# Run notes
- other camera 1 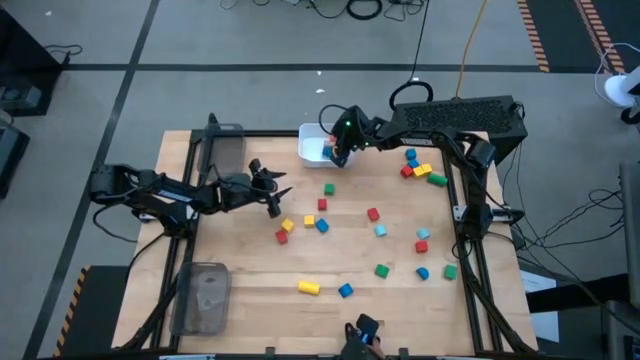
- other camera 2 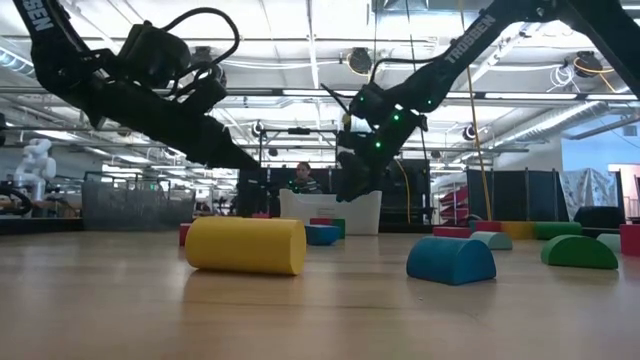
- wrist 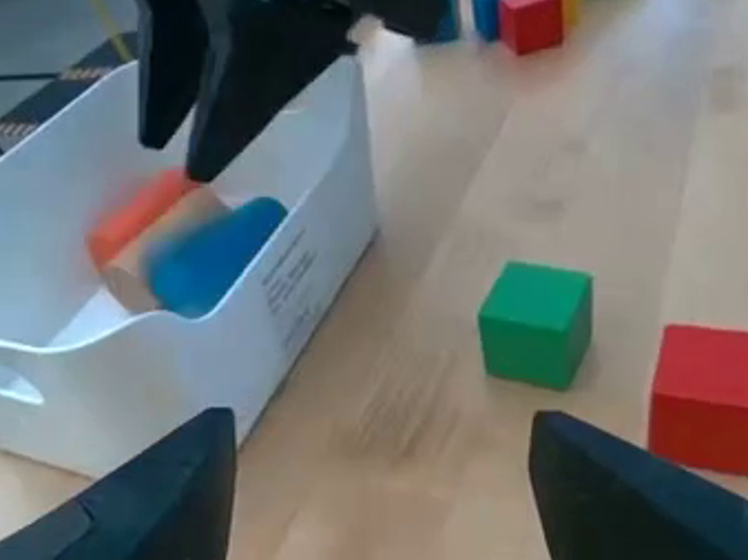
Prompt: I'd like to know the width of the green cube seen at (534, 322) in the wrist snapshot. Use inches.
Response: about 1.5 in

